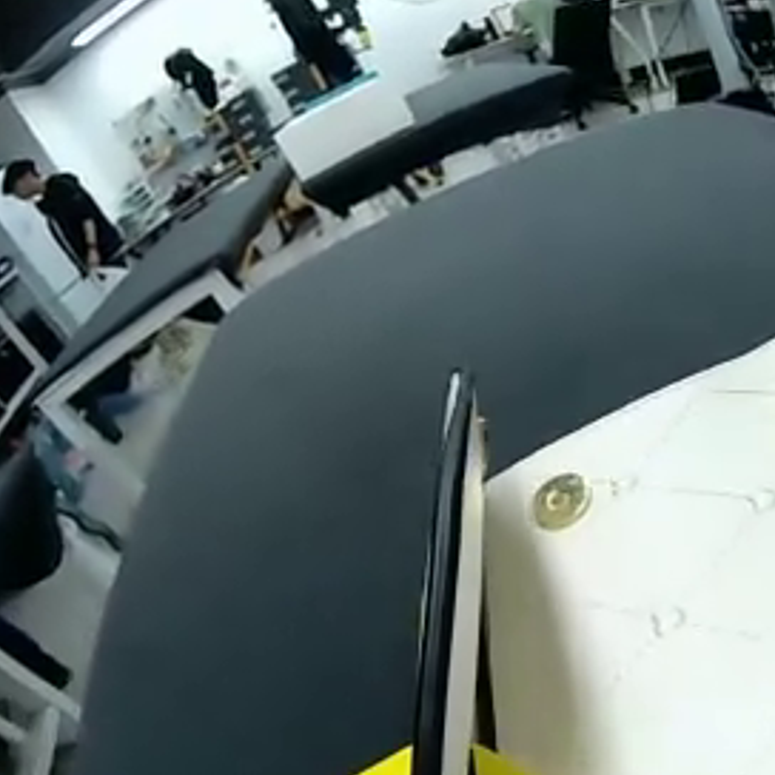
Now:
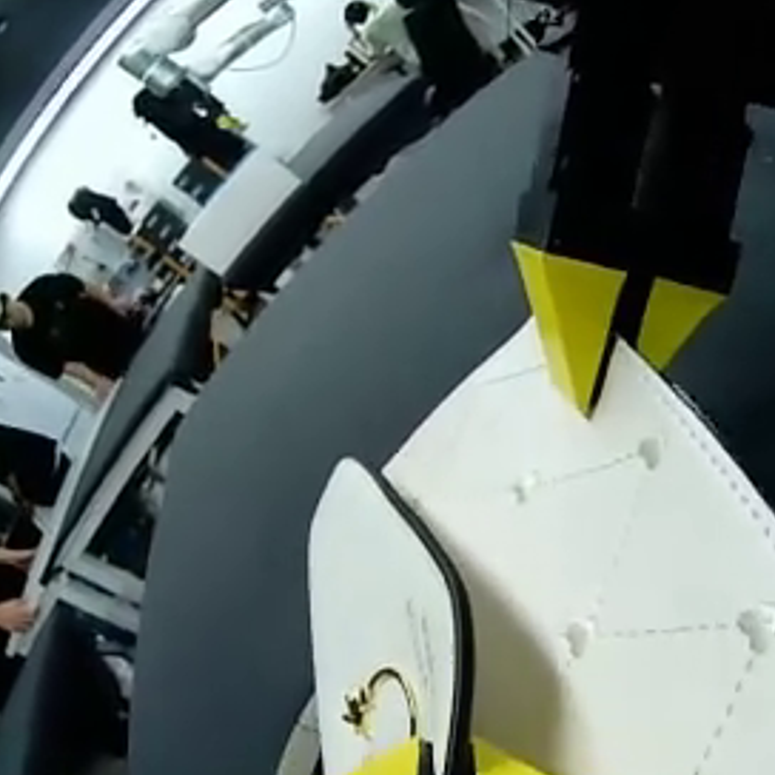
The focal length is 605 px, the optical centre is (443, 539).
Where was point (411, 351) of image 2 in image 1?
[557, 337]
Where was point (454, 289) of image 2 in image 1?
[614, 295]
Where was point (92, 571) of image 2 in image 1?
[65, 422]
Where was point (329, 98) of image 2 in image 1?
[450, 54]
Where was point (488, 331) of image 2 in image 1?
[654, 354]
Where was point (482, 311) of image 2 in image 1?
[648, 331]
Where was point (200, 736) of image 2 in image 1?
[206, 647]
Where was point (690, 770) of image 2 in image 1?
out of view
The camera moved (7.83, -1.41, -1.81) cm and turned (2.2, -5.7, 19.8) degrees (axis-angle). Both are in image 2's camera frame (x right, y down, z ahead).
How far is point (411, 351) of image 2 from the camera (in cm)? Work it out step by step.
Match in image 1: (557, 337)
Lens distortion: too large to triangulate
Depth by eye ≈ 36.0 cm
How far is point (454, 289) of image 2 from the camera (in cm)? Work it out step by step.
Match in image 1: (614, 295)
Lens distortion: too large to triangulate
Depth by eye ≈ 36.3 cm
